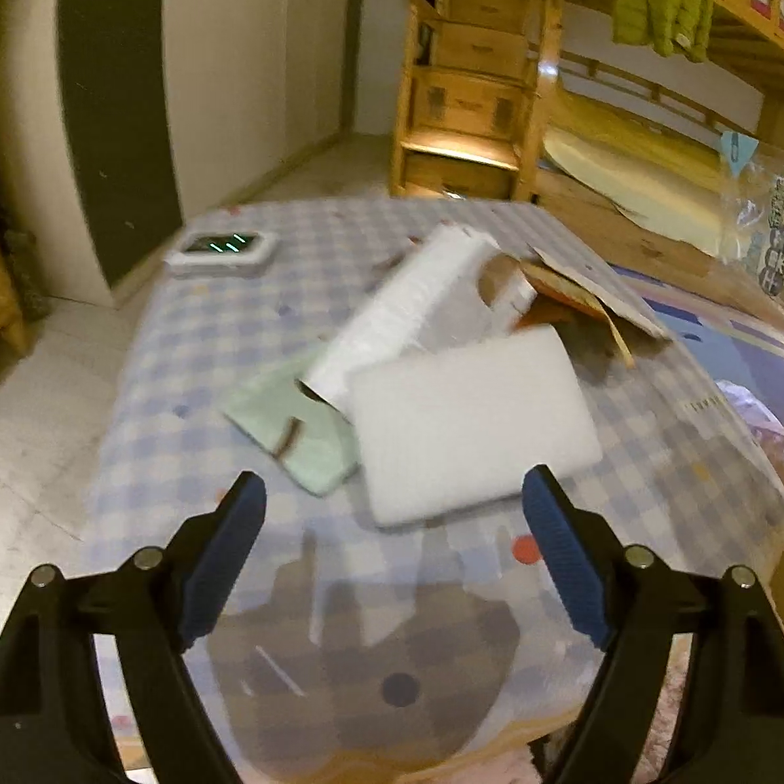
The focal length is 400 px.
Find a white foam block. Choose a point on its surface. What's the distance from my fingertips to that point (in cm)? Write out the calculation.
Where the fingertips would meet: pixel (391, 480), depth ≈ 13.1 cm
White foam block: pixel (450, 428), depth ≈ 16.9 cm
Forward = object depth - fingertip depth = 16.9 - 13.1 = 3.8 cm
Right of the fingertips ≈ 2.5 cm
Down from the fingertips ≈ -1.2 cm
Total distance = √(forward² + right² + down²) = √(3.8² + 2.5² + (-1.2)²) = 4.7 cm
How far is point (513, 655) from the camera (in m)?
0.13
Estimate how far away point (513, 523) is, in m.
0.18
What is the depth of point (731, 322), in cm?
115.9
